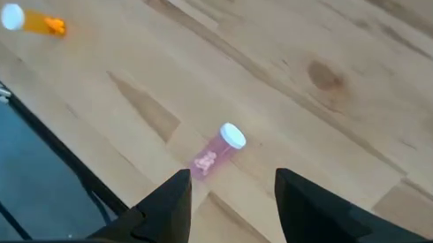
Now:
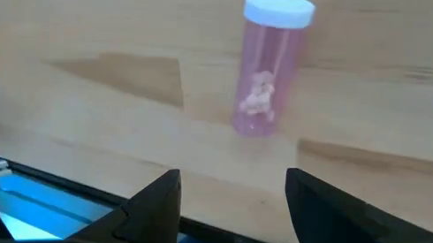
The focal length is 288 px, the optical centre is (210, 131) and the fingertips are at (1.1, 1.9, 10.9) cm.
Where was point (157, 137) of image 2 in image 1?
[141, 148]
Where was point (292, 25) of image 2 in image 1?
[234, 146]
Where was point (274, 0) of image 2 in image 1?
[234, 132]
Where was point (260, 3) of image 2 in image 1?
[228, 130]
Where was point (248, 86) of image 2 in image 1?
[204, 154]
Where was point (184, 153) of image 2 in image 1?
[151, 165]
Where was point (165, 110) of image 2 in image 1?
[156, 139]
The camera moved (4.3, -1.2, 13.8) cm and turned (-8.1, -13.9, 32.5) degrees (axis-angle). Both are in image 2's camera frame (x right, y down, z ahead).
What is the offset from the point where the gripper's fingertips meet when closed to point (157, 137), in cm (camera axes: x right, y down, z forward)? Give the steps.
Same point in image 1: (141, 148)
Lens distortion: small
Corrected for the turn = (141, 148) rotated by (8.1, 13.9, -32.5) degrees = (217, 124)
Parallax in x = 217 - 157 = 60 px
Pixels from centre = 217 - 210 = 7 px
Depth = (focal length * move right - pixels from centre * move ahead) / parallax = (288 * 4.3 - 7 * 13.8) / 60 = (1238.4 - 96.6) / 60 = 1141.8 / 60 = 19.0 cm
Right of the camera = (x - centre x) * depth / focal length = (157 - 210) * 19.0 / 288 = -3.5 cm
Down from the camera = (y - centre y) * depth / focal length = (137 - 131) * 19.0 / 288 = 0.4 cm
From the fingertips = (right, down, depth) - fingertips = (-3.5, 0.4, 19.0) - (1.1, 1.9, 10.9) = (-4.6, -1.5, 8.1) cm
Between the fingers? no
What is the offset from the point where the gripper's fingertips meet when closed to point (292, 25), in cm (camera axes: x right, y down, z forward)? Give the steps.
Same point in image 1: (234, 146)
Lens distortion: small
Corrected for the turn = (234, 146) rotated by (8.1, 13.9, -32.5) degrees = (297, 71)
Parallax in y = 71 - 25 = 46 px
Pixels from centre = 71 - 131 = -60 px
Depth = (focal length * move down - pixels from centre * move ahead) / parallax = (288 * (-1.2) - (-60) * 13.8) / 46 = (-345.6 - (-828)) / 46 = 482.4 / 46 = 10.5 cm
Right of the camera = (x - centre x) * depth / focal length = (292 - 210) * 10.5 / 288 = 3.0 cm
Down from the camera = (y - centre y) * depth / focal length = (25 - 131) * 10.5 / 288 = -3.9 cm
From the fingertips = (right, down, depth) - fingertips = (3.0, -3.9, 10.5) - (1.1, 1.9, 10.9) = (1.9, -5.8, -0.4) cm
Between the fingers? no
